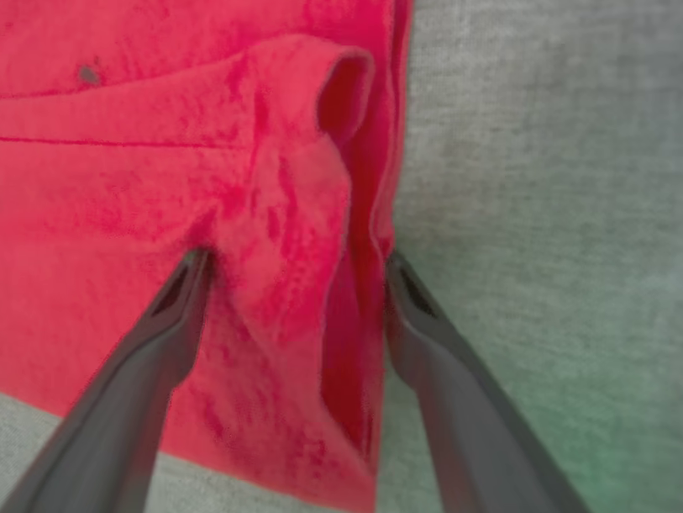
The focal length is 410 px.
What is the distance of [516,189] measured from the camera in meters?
0.083

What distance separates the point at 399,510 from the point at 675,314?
7.2cm

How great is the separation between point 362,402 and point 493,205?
5.3 centimetres

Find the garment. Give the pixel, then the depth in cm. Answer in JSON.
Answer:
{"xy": [2, 216], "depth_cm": 11.6}

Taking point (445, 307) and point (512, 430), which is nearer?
point (512, 430)

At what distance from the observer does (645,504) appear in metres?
0.089

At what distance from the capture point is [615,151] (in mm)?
78

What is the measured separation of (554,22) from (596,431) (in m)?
0.079

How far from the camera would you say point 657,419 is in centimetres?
8.6

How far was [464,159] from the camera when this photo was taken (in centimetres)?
8.4

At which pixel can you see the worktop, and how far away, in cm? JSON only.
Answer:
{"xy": [632, 191], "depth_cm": 7.9}

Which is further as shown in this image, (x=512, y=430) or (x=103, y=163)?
(x=103, y=163)

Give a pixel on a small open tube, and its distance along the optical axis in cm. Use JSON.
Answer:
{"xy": [342, 89], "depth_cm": 8.4}

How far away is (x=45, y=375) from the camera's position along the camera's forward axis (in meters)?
0.124

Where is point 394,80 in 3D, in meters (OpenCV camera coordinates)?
(0.011, -0.036, 0.083)

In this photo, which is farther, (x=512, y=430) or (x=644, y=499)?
(x=644, y=499)

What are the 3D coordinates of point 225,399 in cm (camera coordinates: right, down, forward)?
(-3.1, 3.8, 10.8)

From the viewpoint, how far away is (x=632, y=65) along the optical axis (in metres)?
0.076

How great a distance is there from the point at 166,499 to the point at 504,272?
0.117 meters

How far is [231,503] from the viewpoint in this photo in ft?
0.377
